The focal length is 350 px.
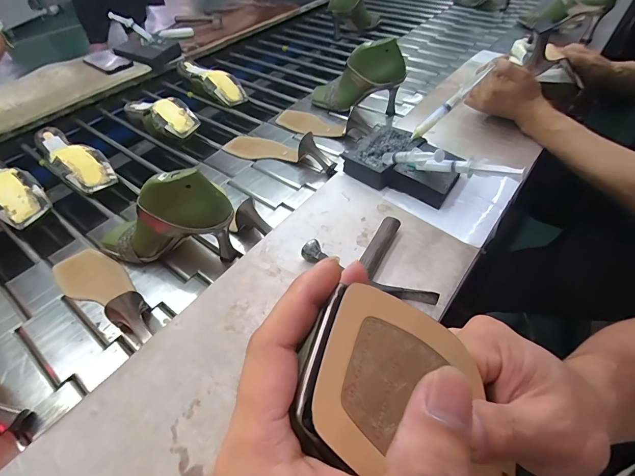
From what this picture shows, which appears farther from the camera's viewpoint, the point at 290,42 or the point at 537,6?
the point at 537,6

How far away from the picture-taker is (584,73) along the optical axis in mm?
667

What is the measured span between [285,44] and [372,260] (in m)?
1.019

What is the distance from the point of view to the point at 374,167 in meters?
0.550

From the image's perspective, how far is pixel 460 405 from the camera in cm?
11.1

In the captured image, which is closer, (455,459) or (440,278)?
(455,459)

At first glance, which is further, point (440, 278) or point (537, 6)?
point (537, 6)

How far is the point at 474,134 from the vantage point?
2.094ft

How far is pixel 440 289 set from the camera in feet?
1.405

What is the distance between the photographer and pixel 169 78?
3.264 ft

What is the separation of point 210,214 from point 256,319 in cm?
15.1

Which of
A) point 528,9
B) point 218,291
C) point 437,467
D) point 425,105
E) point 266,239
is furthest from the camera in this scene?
point 528,9

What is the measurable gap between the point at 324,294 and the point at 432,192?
406mm

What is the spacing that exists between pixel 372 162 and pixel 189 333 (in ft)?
1.186

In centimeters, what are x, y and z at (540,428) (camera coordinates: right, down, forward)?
(10.0, 8.5, 15.7)

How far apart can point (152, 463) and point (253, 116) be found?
0.759 metres

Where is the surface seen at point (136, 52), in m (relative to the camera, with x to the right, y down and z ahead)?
(-0.510, -0.522, 0.986)

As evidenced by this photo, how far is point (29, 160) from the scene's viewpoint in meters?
0.801

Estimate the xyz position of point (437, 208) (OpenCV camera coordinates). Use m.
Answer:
(0.176, -0.044, 0.516)

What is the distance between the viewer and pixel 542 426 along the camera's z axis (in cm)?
15.8

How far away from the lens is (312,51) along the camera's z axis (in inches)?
43.51

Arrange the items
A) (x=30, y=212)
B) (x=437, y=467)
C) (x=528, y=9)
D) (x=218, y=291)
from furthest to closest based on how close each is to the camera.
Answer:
(x=528, y=9) > (x=30, y=212) > (x=218, y=291) > (x=437, y=467)

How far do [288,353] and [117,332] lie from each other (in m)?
0.424
